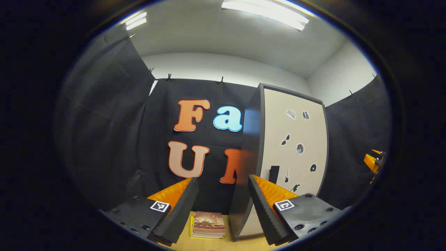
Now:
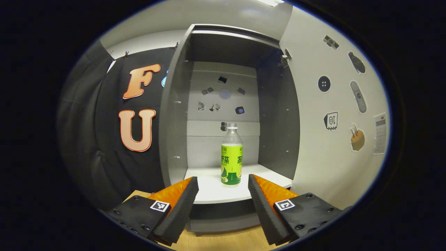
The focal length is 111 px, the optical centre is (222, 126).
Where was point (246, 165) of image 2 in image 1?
hidden
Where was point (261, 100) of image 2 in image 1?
hidden
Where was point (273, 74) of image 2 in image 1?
hidden
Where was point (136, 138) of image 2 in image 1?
[186, 167]
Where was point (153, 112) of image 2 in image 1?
[207, 149]
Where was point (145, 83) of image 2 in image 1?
[197, 120]
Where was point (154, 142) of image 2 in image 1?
[205, 173]
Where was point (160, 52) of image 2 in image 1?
[207, 85]
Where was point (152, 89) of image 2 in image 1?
[204, 127]
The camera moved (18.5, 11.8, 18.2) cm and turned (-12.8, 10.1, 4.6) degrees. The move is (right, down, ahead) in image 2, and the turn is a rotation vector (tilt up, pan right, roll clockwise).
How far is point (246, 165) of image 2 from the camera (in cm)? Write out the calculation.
Same point in image 1: hidden, so can't triangulate
Depth by eye ≈ 49.5 cm
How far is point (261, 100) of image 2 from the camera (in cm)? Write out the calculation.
Same point in image 1: hidden, so can't triangulate
Depth by eye ≈ 51.8 cm
